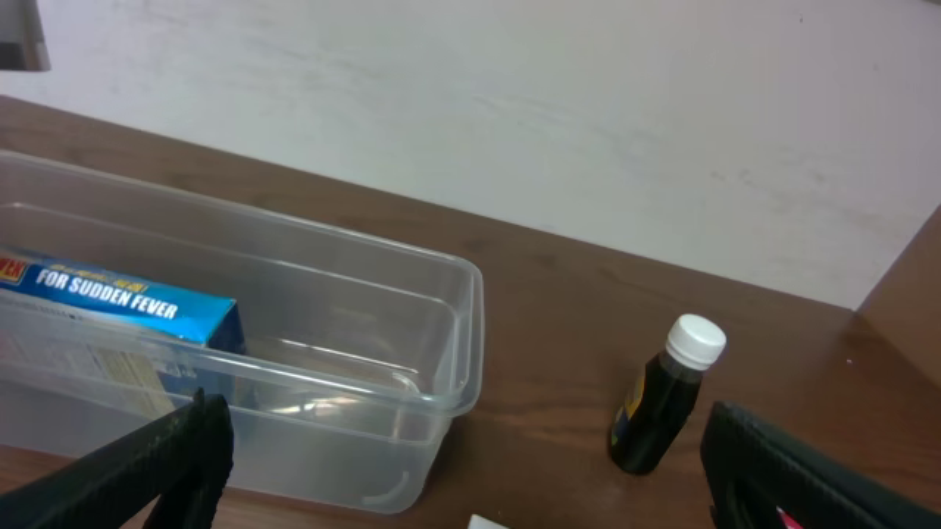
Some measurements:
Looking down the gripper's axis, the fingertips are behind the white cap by 16.4 cm.
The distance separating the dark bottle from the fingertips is 24.2 cm.
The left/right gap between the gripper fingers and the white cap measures 13.4 cm right.
